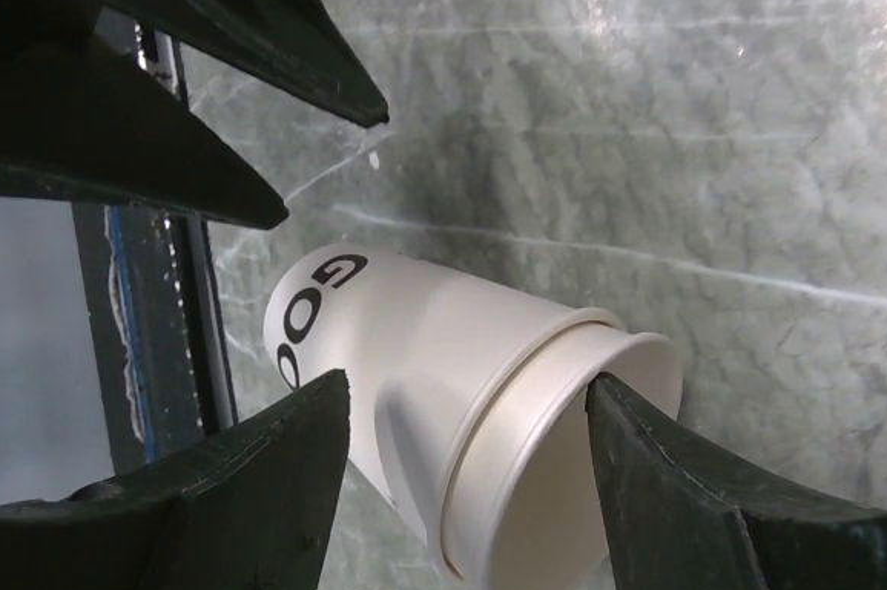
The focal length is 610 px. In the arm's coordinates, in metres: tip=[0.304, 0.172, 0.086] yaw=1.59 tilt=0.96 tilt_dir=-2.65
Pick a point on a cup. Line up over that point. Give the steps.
Cup: pixel (447, 393)
Where the gripper would land: (467, 387)
Offset right in the picture: about -0.002 m
Offset up in the picture: about -0.001 m
Picture right, in the arm's axes = (cos(yaw), sin(yaw)) = (cos(1.59), sin(1.59)) = (-0.019, 1.000)
Picture up, in the arm's axes = (-sin(yaw), cos(yaw)) = (-1.000, -0.019)
Move = offset right * picture right + offset up * picture up = -0.002 * (-0.019, 1.000) + (-0.001) * (-1.000, -0.019) = (0.001, -0.002) m
Target = tip + move = (0.304, 0.172) + (0.001, -0.002) = (0.305, 0.170) m
Length of the move = sqrt(0.001^2 + (-0.002)^2) = 0.002 m
Already lined up (within 0.02 m)? 0.002 < 0.02, so yes
